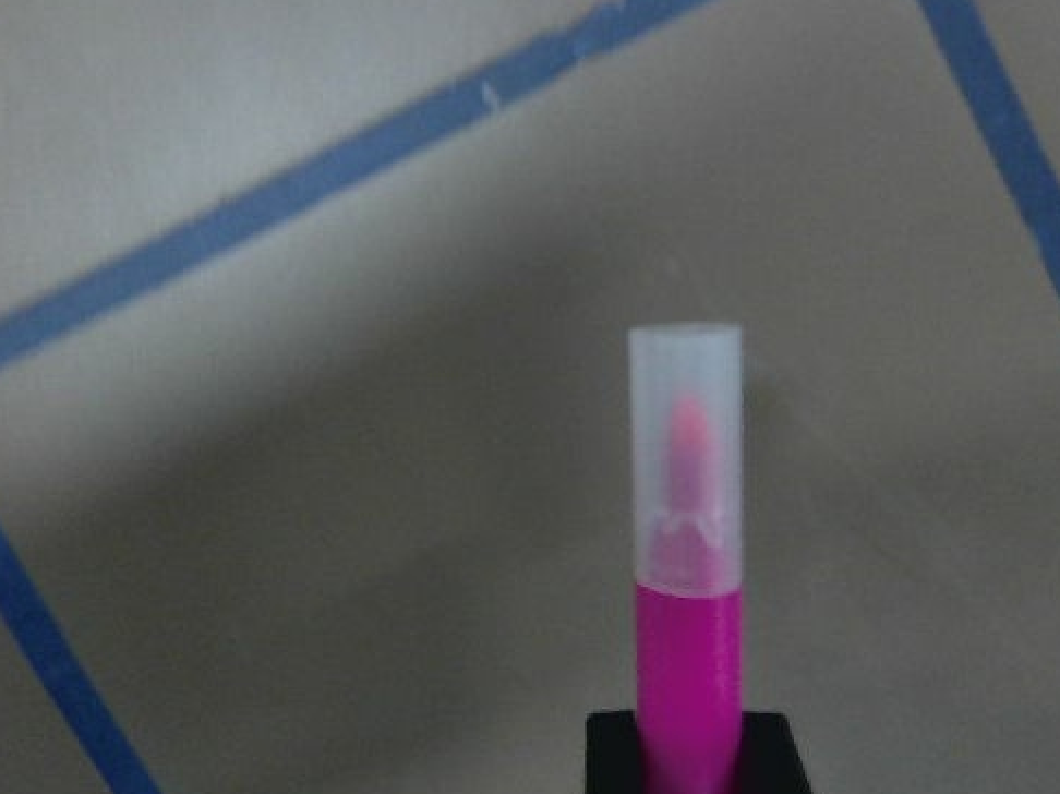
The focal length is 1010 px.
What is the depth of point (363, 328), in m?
0.218
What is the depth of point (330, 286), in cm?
21.7
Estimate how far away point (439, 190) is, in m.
0.214
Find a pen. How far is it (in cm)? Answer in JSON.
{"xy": [685, 365], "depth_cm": 14.1}
